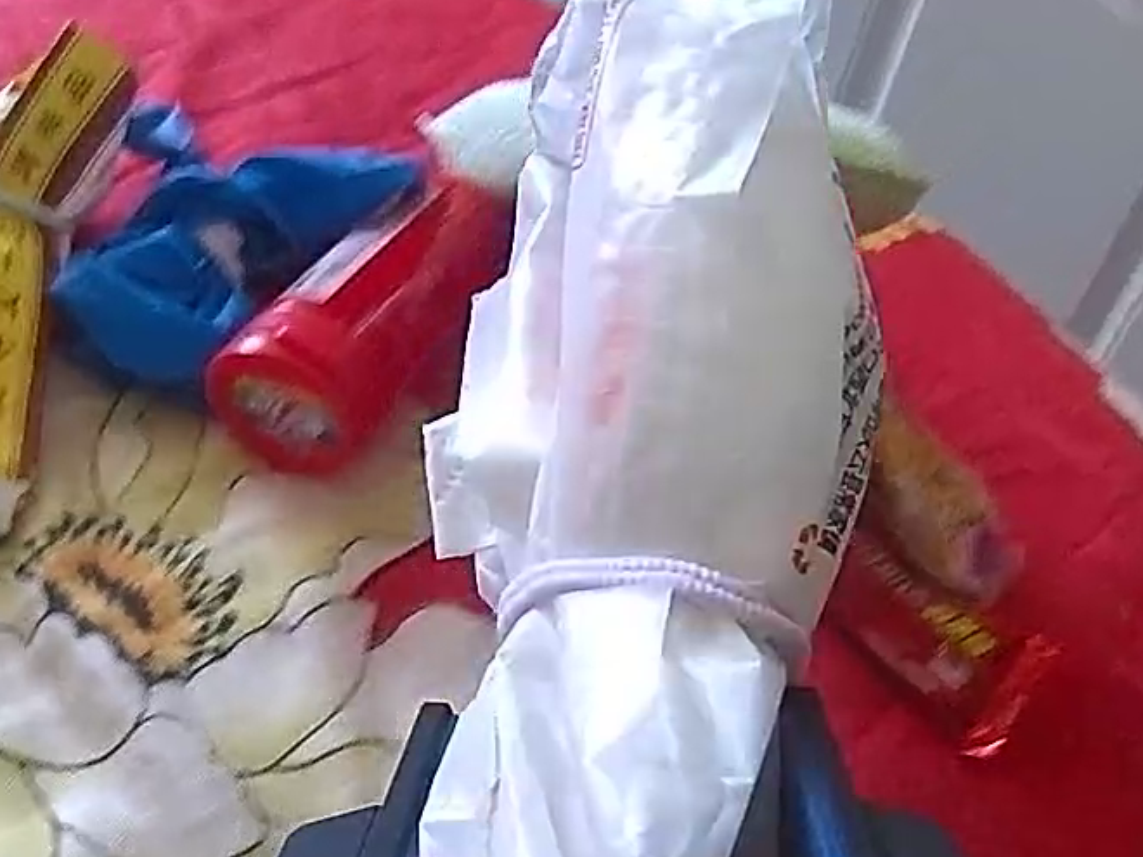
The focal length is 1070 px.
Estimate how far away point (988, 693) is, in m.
0.199
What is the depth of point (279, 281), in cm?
22.7
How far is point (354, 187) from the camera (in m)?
0.235
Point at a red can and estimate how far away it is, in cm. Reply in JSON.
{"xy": [312, 378], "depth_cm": 19.5}
